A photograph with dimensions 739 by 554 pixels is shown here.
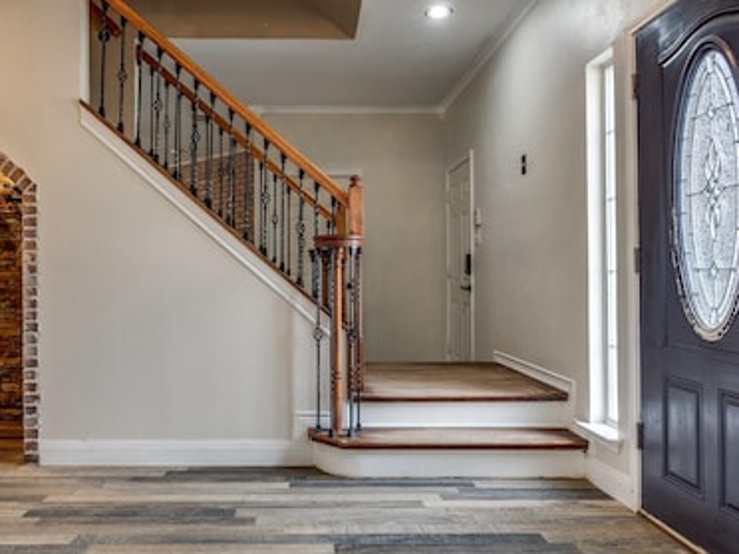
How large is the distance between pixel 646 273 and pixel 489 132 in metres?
2.75

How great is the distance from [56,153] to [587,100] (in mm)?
2916

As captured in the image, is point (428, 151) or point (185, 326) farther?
point (428, 151)

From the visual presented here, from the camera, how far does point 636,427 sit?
10.4 ft

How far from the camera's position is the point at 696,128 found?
107 inches

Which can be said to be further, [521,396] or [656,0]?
[521,396]

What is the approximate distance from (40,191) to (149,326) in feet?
3.27

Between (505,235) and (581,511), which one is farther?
(505,235)

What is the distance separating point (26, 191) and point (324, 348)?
6.33ft

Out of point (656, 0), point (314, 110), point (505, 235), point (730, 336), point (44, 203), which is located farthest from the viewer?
point (314, 110)

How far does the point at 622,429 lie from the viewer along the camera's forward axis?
3.33 m

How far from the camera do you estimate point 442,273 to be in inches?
282

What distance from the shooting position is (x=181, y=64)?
3.92 m

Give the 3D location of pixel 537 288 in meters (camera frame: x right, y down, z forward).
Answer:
(1.05, 0.08, 4.44)

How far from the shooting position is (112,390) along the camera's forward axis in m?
3.81

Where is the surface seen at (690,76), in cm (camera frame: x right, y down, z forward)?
(121, -76, 271)

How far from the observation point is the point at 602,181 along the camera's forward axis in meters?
3.60

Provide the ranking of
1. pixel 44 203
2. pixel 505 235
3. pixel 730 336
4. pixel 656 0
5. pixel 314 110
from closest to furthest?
1. pixel 730 336
2. pixel 656 0
3. pixel 44 203
4. pixel 505 235
5. pixel 314 110

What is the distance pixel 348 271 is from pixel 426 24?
1994 mm

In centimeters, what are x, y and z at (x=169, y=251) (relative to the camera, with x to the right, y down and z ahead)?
(-115, -15, 386)

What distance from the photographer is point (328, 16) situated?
16.5 ft

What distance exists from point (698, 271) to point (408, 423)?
188 centimetres

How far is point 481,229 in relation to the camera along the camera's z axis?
576cm
